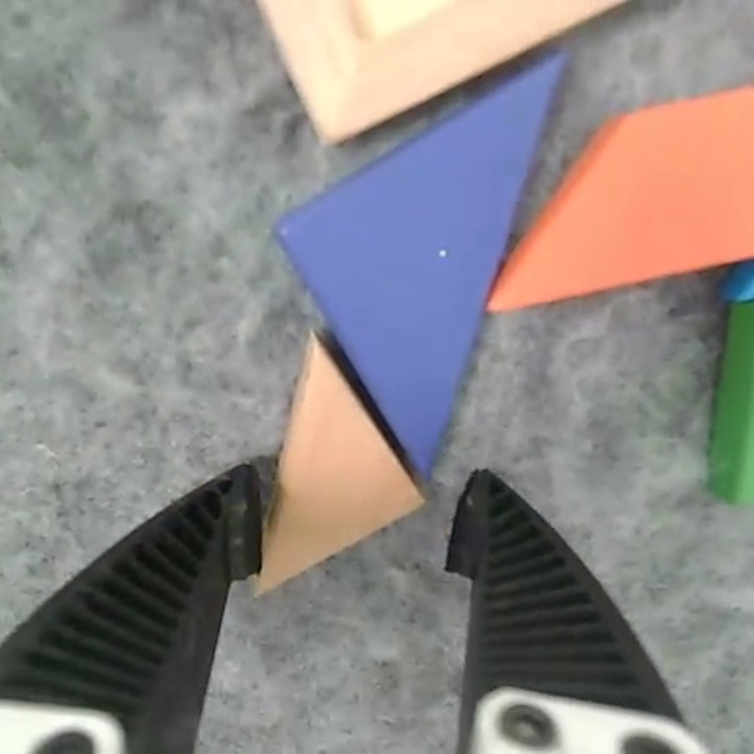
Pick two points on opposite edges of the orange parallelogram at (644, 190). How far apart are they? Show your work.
Real size ≈ 2.5 cm
Edge pixels: (628, 114), (662, 275)
Size in the image = √((662 − 628)² + (275 − 114)²) = 165 px
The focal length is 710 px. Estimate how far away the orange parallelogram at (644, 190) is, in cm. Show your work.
Depth = focal length × real size / size in the image = 710 × 2.5 / 165 = 10.8 cm
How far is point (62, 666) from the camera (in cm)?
8.0
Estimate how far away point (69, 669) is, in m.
0.080
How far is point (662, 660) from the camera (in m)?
0.145
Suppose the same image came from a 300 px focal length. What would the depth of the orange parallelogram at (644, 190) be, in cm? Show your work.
Depth = focal length × real size / size in the image = 300 × 2.5 / 165 = 4.5 cm
